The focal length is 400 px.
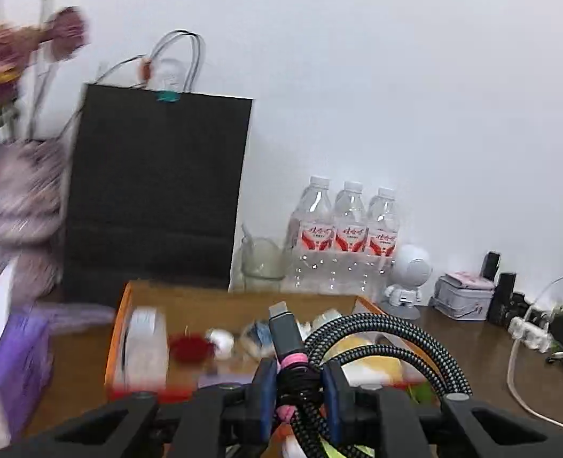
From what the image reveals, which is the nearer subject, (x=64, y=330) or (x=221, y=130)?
(x=64, y=330)

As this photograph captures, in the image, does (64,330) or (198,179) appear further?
(198,179)

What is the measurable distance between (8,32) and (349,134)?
0.571 meters

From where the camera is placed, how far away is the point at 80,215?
0.518 metres

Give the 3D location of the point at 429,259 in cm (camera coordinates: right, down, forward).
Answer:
(27.9, 5.5, 71.4)

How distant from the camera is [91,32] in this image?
56.6 centimetres

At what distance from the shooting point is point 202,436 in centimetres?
7.2

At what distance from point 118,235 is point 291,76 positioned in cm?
38.5

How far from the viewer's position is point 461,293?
729 mm

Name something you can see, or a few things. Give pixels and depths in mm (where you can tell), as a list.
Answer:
- coiled braided cable [372, 346]
- orange container [118, 335]: 351 mm
- brown table [463, 356]
- black paper bag [158, 191]: 544 mm

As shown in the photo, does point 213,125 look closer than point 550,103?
Yes

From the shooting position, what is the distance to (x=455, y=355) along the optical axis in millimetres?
579

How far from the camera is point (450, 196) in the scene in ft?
2.506

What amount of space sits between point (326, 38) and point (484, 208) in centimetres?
48.4

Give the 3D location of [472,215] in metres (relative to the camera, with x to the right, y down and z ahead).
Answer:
(0.407, -0.036, 0.784)

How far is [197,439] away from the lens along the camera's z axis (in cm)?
7.0

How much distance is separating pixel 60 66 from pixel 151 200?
31.2 cm

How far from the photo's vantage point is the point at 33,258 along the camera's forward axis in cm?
53.1
